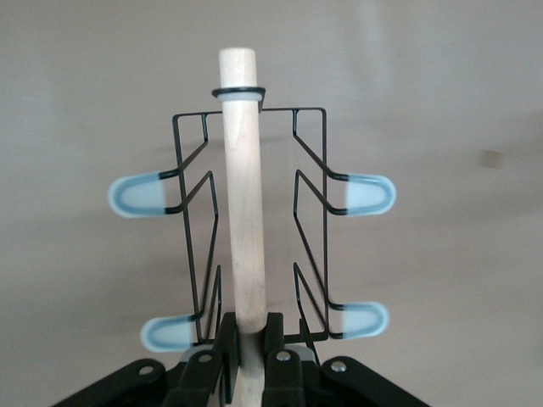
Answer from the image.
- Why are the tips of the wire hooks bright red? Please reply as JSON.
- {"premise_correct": false, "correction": "The tips of the wire hooks are light blue, not bright red."}
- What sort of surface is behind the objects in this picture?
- It is a plain, smooth greyish-beige surface with a slight sheen.
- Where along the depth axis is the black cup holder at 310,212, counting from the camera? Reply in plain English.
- In camera coordinates, the black cup holder at 310,212 has a depth of 47 cm.
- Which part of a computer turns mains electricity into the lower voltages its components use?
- The power supply unit
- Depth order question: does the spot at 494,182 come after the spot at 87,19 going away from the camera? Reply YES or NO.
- YES
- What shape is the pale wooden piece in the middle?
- A long, round rod
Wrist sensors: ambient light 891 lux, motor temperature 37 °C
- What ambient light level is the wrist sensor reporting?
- The wrist sensor reports an ambient light level of 891 lux.
